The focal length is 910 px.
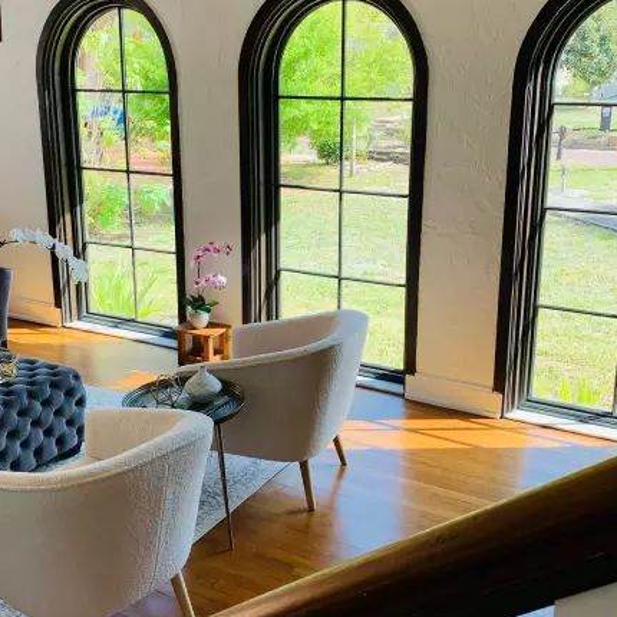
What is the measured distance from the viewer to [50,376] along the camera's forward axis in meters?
4.45

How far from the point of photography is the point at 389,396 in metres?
5.44

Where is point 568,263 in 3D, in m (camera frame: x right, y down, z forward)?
(1.40, -0.24, 4.94)

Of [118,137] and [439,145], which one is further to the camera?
[118,137]

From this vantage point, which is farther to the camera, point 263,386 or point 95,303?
point 95,303

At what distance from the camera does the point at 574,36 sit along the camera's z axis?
15.4ft

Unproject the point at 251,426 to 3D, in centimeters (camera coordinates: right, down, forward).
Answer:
(-25, 52, 395)

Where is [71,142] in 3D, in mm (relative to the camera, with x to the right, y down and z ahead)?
(-1714, -1197, 6495)

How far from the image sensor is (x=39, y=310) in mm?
6834

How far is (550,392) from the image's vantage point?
5179 millimetres

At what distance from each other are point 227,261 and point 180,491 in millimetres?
3073

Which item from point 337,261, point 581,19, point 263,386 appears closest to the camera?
point 263,386

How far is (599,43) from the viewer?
463 centimetres

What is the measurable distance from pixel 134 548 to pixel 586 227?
308cm

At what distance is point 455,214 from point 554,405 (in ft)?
3.97

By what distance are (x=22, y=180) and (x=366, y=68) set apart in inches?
110

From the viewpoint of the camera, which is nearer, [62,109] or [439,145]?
[439,145]

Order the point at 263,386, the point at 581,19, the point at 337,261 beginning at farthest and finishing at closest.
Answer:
the point at 337,261 → the point at 581,19 → the point at 263,386

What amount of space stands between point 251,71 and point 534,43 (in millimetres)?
1726

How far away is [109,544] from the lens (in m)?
2.77

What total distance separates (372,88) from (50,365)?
2416mm

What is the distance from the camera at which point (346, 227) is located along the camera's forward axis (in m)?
5.60

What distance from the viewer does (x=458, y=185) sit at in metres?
5.02
